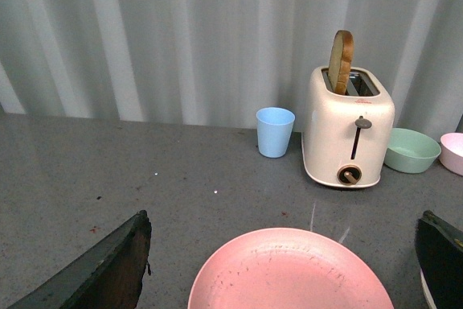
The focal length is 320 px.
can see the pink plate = YES
